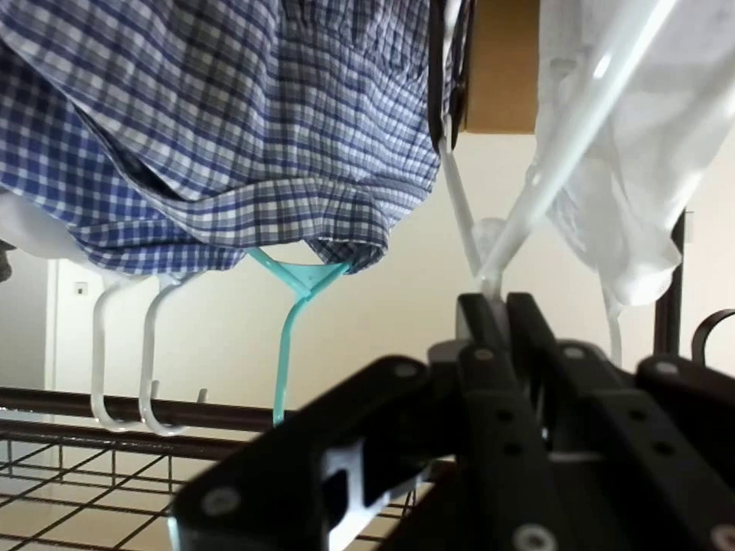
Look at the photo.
From the camera's point of view, is the spot at pixel (317, 451) or the spot at pixel (224, 367) farther away?

The spot at pixel (224, 367)

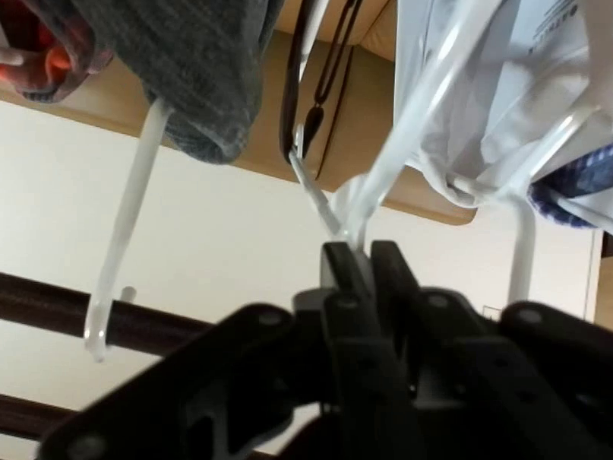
From the camera's point of view, is the spot at pixel (333, 358) or the spot at pixel (8, 407) farther away?

The spot at pixel (8, 407)

